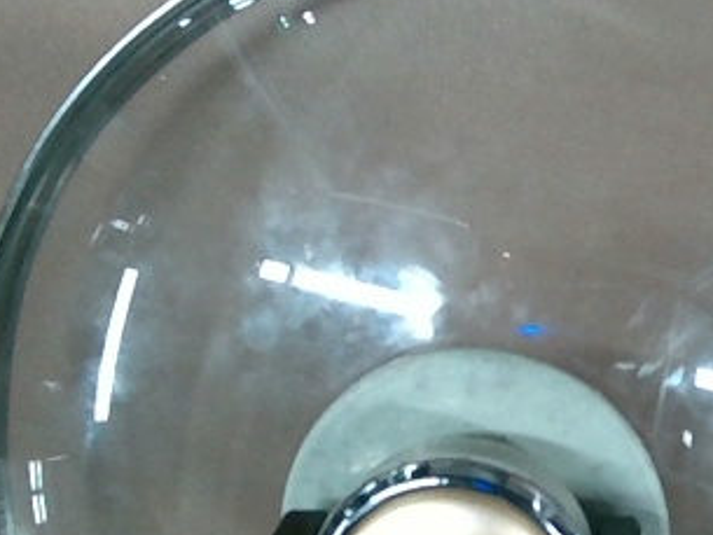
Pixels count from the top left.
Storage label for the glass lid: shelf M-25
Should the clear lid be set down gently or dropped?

Gently

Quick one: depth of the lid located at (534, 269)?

0.20m.

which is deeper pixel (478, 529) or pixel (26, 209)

The more distant is pixel (26, 209).

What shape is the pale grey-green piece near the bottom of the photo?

It looks like a round disc, cut off by the bottom of the photo.

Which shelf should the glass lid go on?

The glass lid should go on shelf M-25.

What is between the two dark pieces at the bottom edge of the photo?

A knob with a shiny metal ring

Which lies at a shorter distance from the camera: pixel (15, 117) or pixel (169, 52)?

Looks like pixel (169, 52).

